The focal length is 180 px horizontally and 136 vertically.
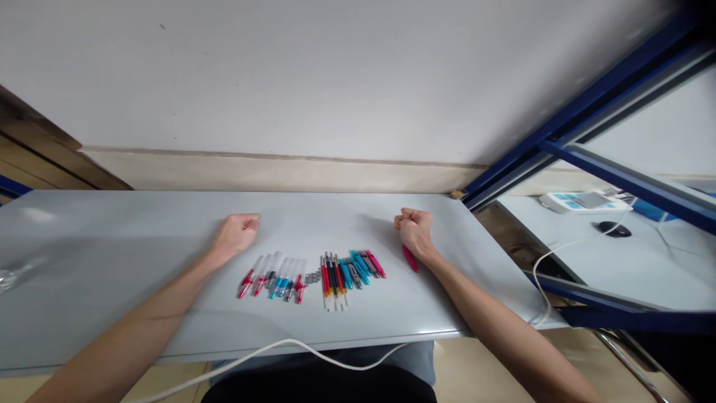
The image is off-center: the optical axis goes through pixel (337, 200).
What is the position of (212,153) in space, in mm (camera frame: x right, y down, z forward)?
(-280, -139, 396)

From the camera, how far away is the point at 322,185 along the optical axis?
0.475 meters

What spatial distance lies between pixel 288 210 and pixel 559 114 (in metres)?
0.588

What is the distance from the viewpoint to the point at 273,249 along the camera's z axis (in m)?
0.355

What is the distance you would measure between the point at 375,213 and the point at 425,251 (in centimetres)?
16.6

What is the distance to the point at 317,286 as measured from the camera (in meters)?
0.307

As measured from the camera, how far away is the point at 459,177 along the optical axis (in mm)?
474

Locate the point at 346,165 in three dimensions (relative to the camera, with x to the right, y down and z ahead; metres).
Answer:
(0.020, -0.112, 0.419)

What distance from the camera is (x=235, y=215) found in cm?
31.5

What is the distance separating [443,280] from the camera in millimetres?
303

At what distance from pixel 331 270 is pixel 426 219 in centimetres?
21.6

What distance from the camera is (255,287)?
295 millimetres

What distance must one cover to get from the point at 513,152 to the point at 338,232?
1.483 feet

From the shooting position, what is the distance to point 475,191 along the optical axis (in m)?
0.499

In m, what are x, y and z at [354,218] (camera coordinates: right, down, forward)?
(0.042, 0.057, 0.433)

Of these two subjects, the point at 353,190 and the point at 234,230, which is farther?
the point at 353,190

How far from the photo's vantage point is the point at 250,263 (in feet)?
1.076

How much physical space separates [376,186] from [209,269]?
424mm

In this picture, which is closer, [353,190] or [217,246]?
[217,246]

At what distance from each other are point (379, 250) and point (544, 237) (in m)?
0.439
